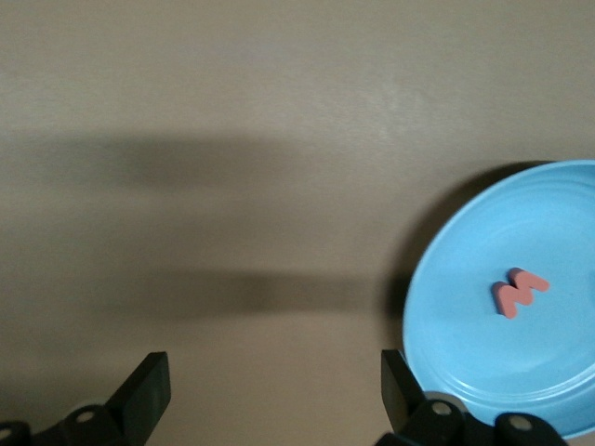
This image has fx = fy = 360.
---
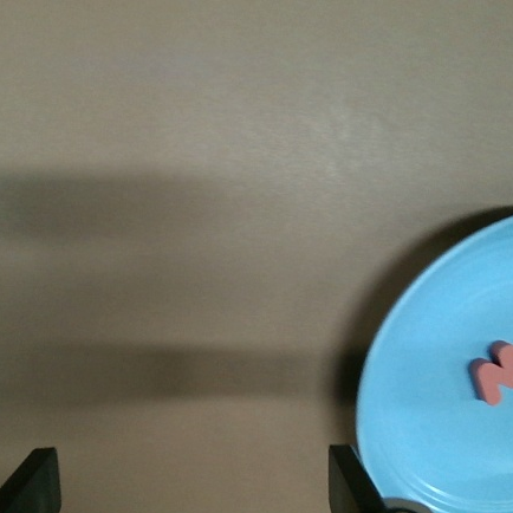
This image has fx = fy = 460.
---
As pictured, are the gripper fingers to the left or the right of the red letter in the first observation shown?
Left
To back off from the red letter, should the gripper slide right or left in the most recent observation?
Left
